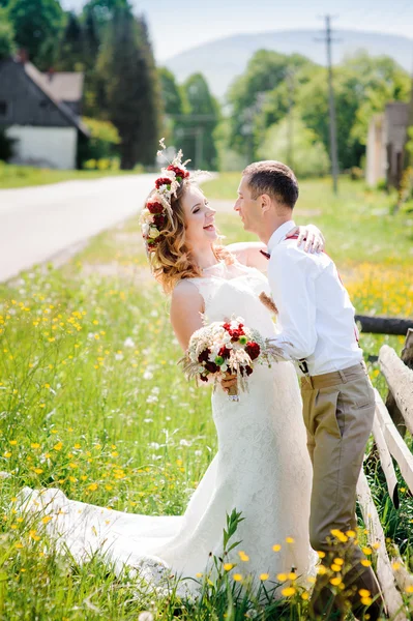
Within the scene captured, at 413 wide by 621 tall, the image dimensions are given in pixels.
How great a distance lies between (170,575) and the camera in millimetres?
3852

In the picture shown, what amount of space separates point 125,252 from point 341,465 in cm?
1281

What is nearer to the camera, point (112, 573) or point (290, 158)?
point (112, 573)

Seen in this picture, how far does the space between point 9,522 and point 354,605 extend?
1.56 metres

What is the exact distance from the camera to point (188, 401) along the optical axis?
6.29 metres

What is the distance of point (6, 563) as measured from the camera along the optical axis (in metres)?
3.15

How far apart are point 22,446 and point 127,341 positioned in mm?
2602

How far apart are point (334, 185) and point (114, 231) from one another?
1099 inches

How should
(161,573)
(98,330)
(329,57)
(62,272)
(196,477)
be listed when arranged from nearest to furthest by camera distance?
(161,573) < (196,477) < (98,330) < (62,272) < (329,57)

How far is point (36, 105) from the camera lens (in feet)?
201

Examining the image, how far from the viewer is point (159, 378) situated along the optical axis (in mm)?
6668

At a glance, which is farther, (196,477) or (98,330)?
(98,330)

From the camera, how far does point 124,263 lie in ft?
45.9

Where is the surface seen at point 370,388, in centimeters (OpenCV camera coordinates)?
(73, 35, 351)

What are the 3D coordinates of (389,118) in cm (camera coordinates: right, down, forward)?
(1210, -1268, 5225)

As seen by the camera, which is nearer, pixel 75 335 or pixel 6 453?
pixel 6 453

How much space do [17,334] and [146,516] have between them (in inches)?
106

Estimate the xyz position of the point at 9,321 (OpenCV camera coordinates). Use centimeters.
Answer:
(-135, 7, 544)

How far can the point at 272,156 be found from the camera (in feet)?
259

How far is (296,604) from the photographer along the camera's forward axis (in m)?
3.50

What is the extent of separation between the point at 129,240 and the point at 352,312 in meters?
15.1

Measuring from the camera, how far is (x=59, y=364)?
5.72 meters

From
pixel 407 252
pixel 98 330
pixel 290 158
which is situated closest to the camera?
pixel 98 330
